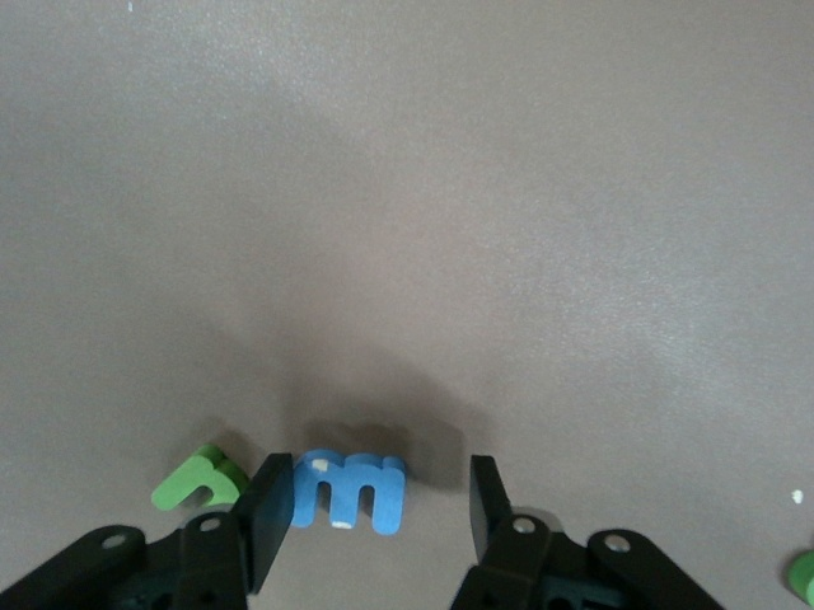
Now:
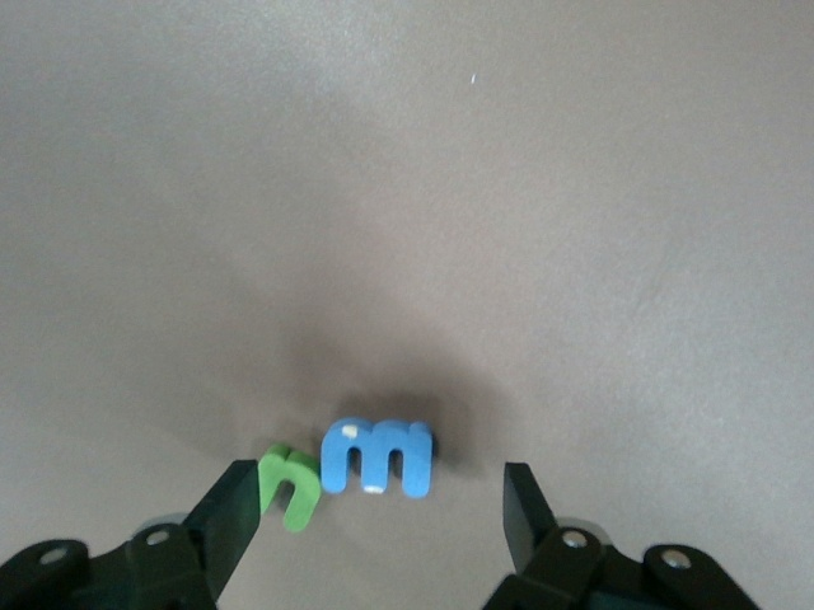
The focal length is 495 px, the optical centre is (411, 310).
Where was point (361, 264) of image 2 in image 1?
[65, 234]
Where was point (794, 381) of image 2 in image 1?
[555, 276]
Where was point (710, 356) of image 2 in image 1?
[461, 265]
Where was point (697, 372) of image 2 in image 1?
[452, 285]
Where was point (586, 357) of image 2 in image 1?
[330, 290]
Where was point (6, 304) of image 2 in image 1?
out of view
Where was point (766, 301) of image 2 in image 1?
[505, 195]
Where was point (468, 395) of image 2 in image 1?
[216, 353]
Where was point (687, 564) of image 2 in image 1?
on the gripper
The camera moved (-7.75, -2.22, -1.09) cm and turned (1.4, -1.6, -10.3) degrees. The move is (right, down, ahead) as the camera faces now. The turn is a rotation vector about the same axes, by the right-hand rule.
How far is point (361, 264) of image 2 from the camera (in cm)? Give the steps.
Match in image 1: (65, 234)
Lens distortion: small
Corrected for the turn = (65, 234) rotated by (-1.4, 1.6, 10.3) degrees = (104, 190)
Shift in x = 104 − 361 = -257 px
Pixels from centre = 104 − 411 = -307 px
Depth = (focal length × move right − pixels from centre × move ahead) ÷ shift = (495 × (-7.75) − (-307) × (-1.09)) ÷ (-257) = (-3836.25 − 334.63) ÷ (-257) = -4170.88 ÷ (-257) = 16.2 cm
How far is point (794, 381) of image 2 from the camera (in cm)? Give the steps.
Match in image 1: (555, 276)
Lens distortion: small
Corrected for the turn = (555, 276) rotated by (-1.4, 1.6, 10.3) degrees = (573, 316)
Shift in x = 573 − 794 = -221 px
Pixels from centre = 573 − 411 = 162 px
Depth = (focal length × move right − pixels from centre × move ahead) ÷ shift = (495 × (-7.75) − 162 × (-1.09)) ÷ (-221) = (-3836.25 − (-176.58)) ÷ (-221) = -3659.67 ÷ (-221) = 16.6 cm
